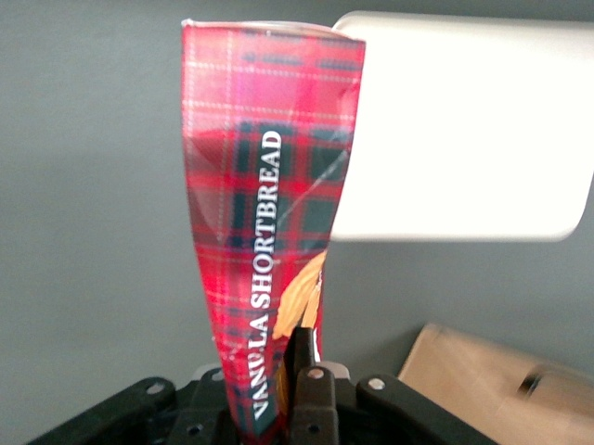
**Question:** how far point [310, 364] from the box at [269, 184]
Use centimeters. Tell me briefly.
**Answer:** 7.5 cm or so.

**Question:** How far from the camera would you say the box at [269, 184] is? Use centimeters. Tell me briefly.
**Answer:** Somewhere near 7.7 cm.

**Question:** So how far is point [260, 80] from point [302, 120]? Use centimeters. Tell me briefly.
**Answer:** It's about 1.1 cm.

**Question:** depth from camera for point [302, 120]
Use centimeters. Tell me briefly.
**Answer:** It's 7.4 cm away.

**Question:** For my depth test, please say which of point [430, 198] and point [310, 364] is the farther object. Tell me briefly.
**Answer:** Point [430, 198] is the farther one.

